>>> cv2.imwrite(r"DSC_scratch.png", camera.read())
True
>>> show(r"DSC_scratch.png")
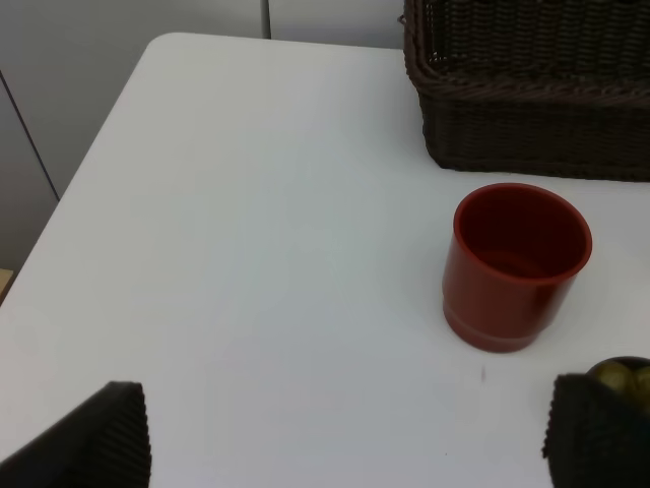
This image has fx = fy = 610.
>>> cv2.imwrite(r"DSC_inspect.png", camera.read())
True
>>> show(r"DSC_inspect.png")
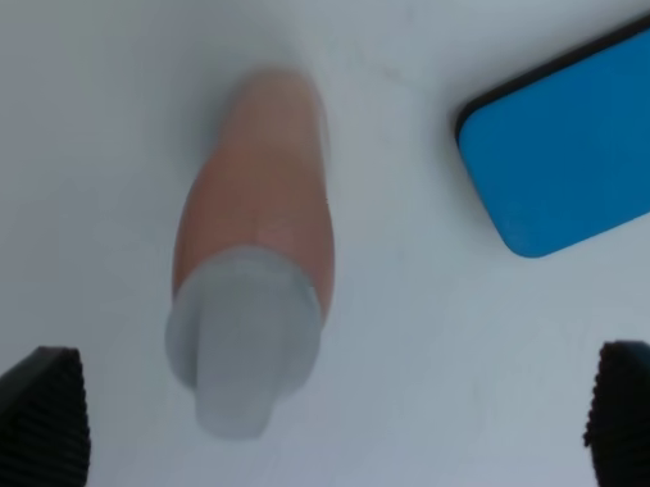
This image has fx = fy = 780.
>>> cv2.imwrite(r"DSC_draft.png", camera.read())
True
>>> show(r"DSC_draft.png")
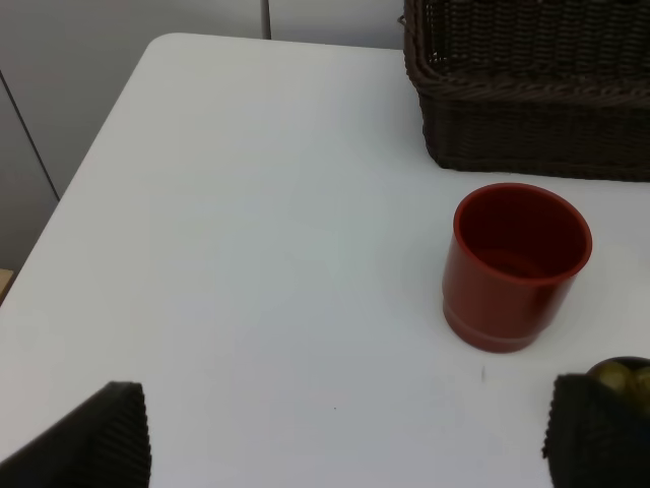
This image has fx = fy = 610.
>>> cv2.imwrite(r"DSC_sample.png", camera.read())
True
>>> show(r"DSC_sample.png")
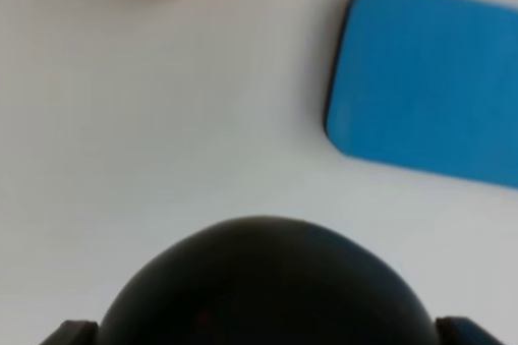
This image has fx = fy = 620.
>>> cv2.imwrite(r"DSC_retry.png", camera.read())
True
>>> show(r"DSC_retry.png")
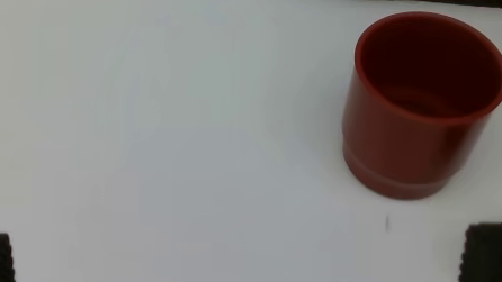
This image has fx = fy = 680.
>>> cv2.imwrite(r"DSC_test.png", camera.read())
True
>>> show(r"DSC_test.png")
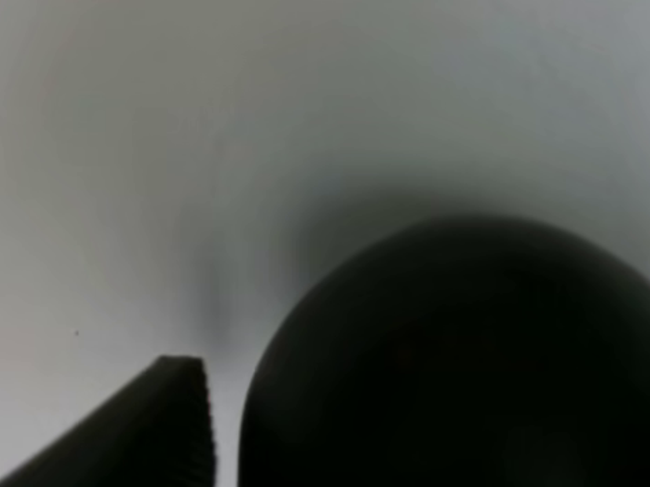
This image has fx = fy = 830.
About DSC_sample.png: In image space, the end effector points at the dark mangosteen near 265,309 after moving up.
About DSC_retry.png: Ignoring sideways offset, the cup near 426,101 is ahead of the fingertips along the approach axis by 0.29 meters.
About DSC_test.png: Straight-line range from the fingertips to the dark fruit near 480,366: 0.04 meters.
